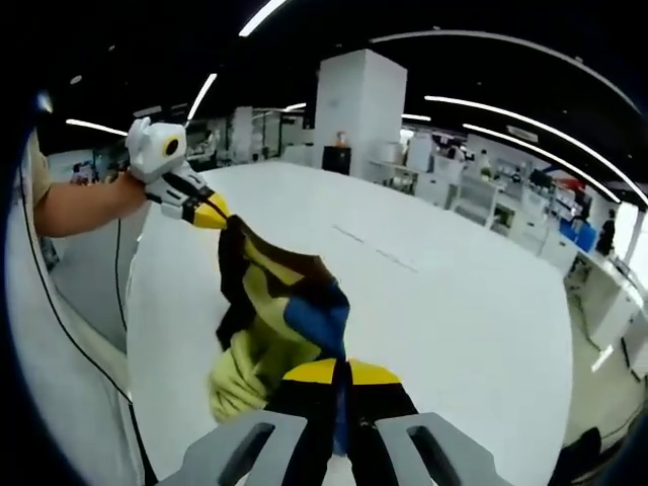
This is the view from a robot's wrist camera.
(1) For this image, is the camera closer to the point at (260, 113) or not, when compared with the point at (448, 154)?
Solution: No
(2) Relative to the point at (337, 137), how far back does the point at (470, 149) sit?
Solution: 206 centimeters
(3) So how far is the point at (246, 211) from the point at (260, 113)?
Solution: 583 centimeters
